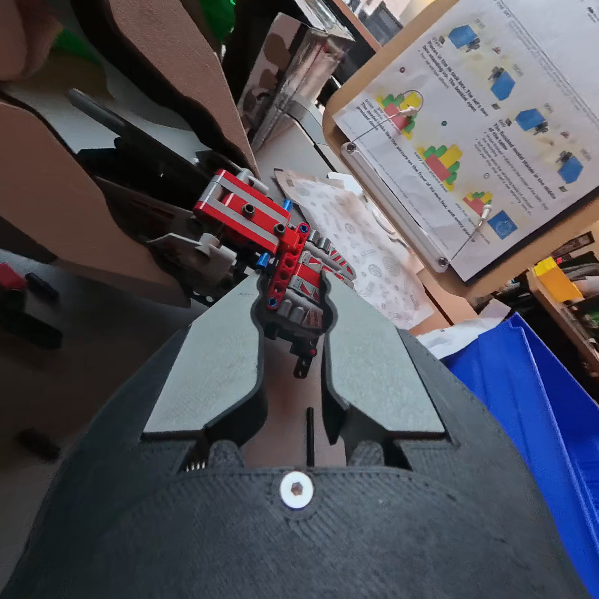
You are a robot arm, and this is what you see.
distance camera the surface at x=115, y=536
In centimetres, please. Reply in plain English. The range from the camera to the surface at x=115, y=536 is 4.4 centimetres.
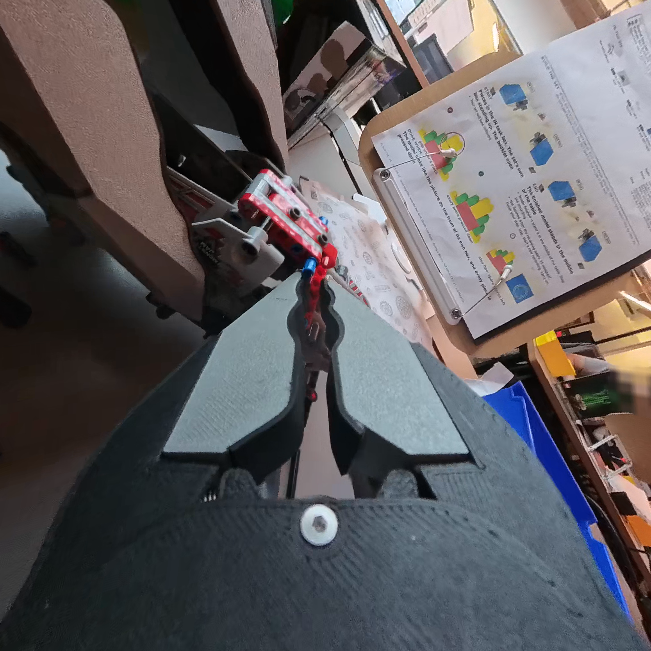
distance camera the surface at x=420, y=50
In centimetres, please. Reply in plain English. The range from the camera to the surface at x=420, y=50 is 225.3 centimetres.
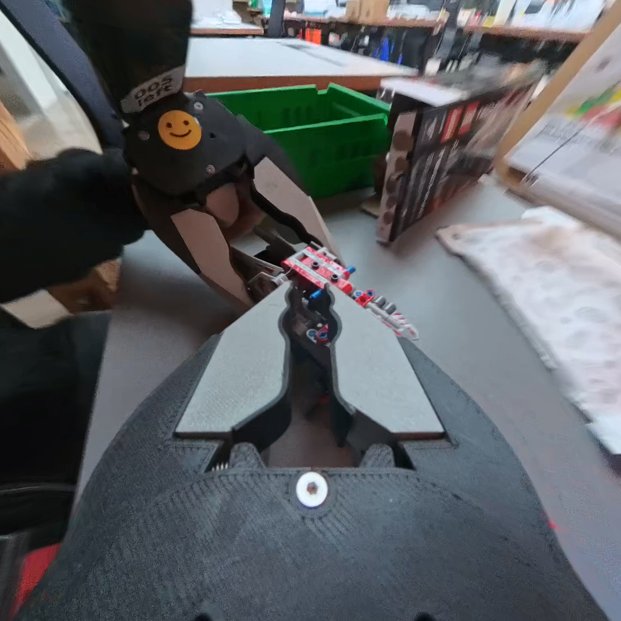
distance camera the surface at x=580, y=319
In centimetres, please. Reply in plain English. The range from the camera to the surface at x=580, y=319 is 23.5 centimetres.
